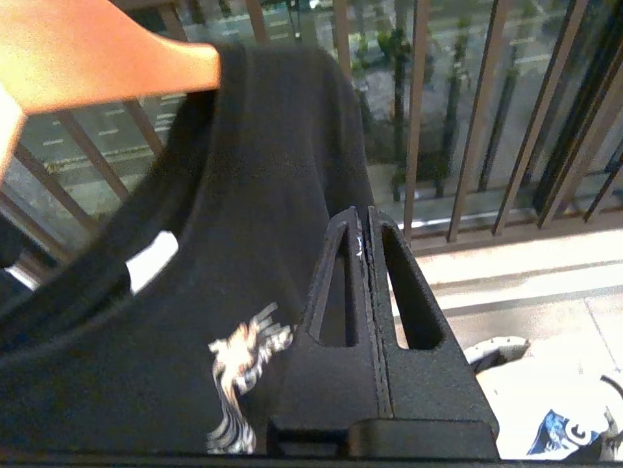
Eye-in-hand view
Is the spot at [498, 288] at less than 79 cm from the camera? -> nope
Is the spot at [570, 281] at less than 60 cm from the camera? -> nope
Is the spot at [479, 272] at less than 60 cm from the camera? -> nope
